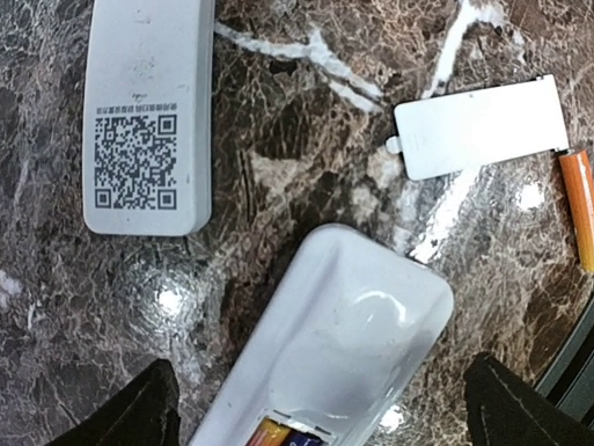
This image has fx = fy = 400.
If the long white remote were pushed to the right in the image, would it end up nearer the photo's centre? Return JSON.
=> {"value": "yes"}
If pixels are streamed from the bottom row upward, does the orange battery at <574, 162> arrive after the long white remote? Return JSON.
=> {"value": "no"}
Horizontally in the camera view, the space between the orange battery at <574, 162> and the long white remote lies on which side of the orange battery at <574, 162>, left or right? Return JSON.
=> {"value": "left"}
